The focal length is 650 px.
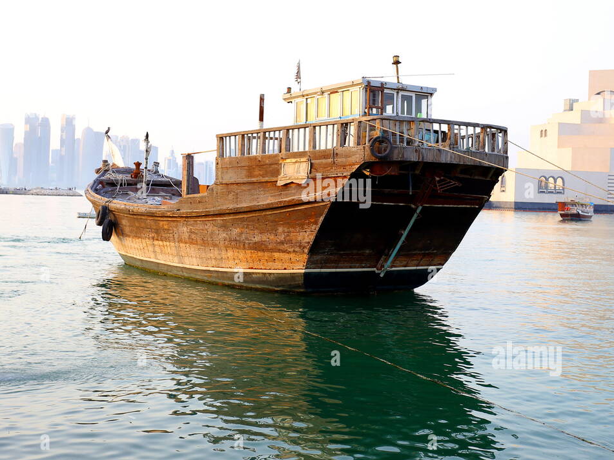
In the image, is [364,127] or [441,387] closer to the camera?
[441,387]

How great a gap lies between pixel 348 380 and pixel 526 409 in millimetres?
2708

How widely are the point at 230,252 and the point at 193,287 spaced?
2254 mm

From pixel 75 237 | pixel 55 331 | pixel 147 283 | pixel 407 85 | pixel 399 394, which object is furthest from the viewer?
pixel 75 237

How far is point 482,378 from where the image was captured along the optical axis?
10547 mm

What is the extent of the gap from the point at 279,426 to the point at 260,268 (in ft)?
29.9

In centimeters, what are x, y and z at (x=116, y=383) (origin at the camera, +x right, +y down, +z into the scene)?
(-278, 225, 969)

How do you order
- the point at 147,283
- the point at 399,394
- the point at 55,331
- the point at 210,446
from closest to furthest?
the point at 210,446
the point at 399,394
the point at 55,331
the point at 147,283

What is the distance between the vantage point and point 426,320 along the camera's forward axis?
1553 centimetres

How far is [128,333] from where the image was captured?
13.3 meters

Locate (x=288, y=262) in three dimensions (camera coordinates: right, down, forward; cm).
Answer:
(-46, 79, 1608)

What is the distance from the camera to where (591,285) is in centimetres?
2398

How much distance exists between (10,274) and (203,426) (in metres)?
17.3

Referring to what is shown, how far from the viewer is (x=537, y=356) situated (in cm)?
1216

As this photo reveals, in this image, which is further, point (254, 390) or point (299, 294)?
point (299, 294)

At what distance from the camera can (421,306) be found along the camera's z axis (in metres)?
17.5

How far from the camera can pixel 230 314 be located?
15257mm

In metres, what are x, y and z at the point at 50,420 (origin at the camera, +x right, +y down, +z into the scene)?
(-3.08, 2.30, 8.00)

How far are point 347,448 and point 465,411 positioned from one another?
2193 millimetres

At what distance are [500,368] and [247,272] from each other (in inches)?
320

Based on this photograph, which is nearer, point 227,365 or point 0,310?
point 227,365

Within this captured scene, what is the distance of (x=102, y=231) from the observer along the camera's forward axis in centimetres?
2442

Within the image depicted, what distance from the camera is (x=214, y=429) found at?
7837 millimetres
